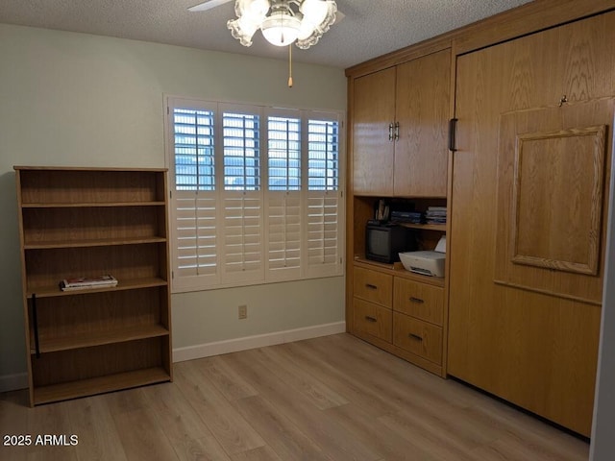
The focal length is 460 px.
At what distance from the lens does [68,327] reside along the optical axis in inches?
127

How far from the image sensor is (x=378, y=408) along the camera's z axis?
292 centimetres

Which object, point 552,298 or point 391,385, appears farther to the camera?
point 391,385

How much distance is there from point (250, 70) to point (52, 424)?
2876mm

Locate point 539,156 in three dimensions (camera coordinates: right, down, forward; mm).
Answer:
(1334, -428, 2635)

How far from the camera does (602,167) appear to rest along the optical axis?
7.63 feet

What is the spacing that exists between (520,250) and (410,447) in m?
1.31

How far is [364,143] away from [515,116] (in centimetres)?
151

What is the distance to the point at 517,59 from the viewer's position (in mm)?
2754

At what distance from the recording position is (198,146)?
11.7 feet

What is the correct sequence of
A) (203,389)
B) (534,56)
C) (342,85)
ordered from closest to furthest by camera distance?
(534,56), (203,389), (342,85)

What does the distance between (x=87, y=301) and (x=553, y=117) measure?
10.6 feet

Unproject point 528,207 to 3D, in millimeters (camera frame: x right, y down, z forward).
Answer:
(1307, -134, 2717)

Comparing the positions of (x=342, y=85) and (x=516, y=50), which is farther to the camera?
(x=342, y=85)

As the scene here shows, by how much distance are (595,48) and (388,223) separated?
200 cm

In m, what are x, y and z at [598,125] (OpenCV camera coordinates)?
(1.49, -0.54, 2.35)

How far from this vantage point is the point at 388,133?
3.81 meters

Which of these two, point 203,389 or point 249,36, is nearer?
point 249,36

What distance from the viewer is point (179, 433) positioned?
2609 millimetres

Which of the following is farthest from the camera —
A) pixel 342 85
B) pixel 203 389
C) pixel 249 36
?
pixel 342 85

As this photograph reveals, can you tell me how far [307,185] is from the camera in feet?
13.4

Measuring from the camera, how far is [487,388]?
3049mm

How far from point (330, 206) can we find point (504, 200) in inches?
67.9
